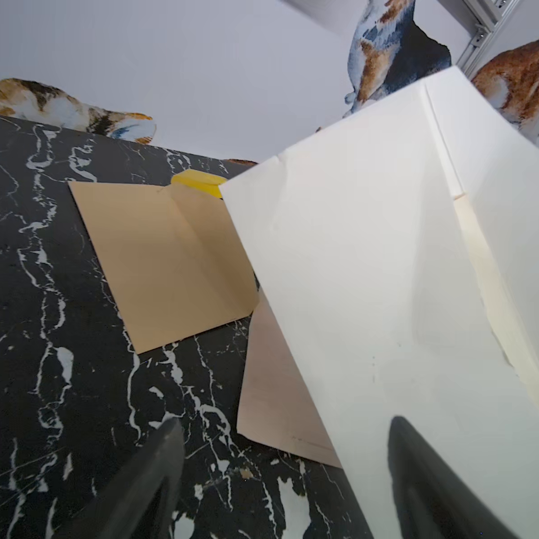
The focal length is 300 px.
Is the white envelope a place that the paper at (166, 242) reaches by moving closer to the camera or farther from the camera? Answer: closer
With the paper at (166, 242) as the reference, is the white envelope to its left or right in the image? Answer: right
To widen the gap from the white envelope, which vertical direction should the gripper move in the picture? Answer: down
